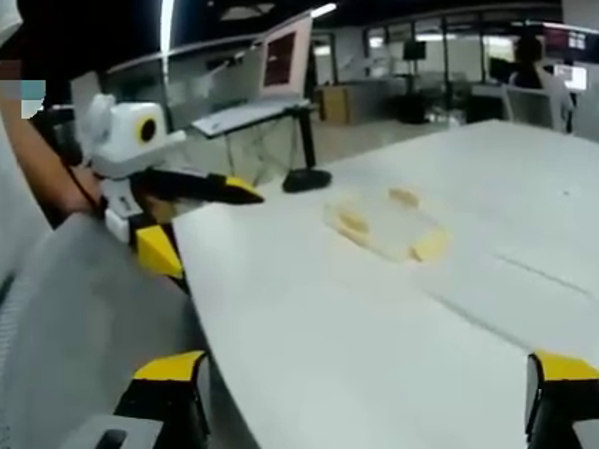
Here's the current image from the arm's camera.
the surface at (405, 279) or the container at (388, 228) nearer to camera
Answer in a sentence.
Of the container at (388, 228) and the surface at (405, 279), the one nearer the lens is the surface at (405, 279).

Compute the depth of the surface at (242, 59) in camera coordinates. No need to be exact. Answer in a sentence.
Measured from the camera, the surface at (242, 59) is 199 inches away.

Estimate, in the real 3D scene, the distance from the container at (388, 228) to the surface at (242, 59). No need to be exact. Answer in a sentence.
The distance from the container at (388, 228) to the surface at (242, 59) is 226 inches.

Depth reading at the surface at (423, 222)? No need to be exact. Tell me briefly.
The surface at (423, 222) sits 16 inches from the camera.

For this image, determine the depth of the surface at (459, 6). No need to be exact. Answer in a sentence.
From the viewpoint of this photo, the surface at (459, 6) is 150 inches away.

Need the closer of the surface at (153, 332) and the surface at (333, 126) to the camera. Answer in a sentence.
Comparing how far the surface at (153, 332) and the surface at (333, 126) are from the camera, the nearer is the surface at (153, 332).

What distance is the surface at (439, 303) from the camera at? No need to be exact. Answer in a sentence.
Measured from the camera, the surface at (439, 303) is 11 inches away.

